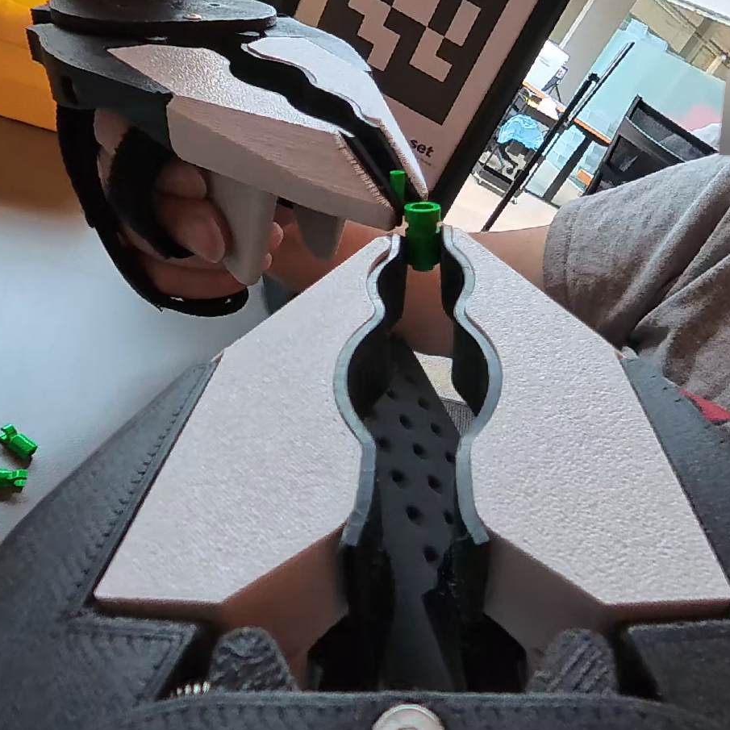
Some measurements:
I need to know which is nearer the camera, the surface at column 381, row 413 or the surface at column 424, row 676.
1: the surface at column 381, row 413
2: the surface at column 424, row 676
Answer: 2
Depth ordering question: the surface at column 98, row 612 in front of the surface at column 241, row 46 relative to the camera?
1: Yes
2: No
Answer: 1
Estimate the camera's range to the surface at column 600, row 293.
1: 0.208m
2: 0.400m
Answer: 2
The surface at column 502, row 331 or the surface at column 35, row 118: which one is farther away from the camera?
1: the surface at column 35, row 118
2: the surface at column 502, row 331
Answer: 1
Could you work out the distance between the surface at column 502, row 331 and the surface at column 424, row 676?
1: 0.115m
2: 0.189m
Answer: 2
